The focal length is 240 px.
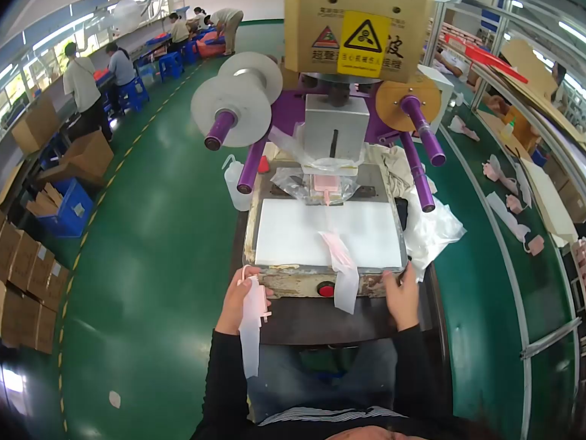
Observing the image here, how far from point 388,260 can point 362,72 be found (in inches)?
16.35

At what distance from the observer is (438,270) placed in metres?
0.519

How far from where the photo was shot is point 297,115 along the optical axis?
1.656ft

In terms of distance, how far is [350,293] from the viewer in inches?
18.93

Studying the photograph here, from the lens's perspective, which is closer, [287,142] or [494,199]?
[287,142]

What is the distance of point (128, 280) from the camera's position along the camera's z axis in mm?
1684

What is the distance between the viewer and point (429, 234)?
57.2 cm

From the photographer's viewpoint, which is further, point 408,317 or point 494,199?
point 494,199

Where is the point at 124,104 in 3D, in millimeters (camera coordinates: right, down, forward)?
(-2604, -1721, 2538)

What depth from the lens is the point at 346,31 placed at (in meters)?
0.191

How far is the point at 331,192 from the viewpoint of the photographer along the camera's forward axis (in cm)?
58.9

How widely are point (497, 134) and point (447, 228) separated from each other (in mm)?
967

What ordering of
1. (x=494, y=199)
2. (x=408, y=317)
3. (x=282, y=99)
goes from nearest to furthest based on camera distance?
(x=408, y=317) → (x=282, y=99) → (x=494, y=199)

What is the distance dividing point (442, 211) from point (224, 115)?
0.631 meters

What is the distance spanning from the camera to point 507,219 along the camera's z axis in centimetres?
56.8

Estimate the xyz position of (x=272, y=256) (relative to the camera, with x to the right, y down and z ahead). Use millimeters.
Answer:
(-47, 84, 529)

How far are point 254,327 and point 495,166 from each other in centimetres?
110.5

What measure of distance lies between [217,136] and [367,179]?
46.7 centimetres

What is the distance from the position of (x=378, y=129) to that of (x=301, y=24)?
422 millimetres

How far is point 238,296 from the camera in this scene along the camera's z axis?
0.434 metres

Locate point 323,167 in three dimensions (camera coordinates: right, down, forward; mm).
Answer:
(64, -111, 484)

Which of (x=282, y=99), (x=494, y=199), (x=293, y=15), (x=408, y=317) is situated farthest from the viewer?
(x=494, y=199)
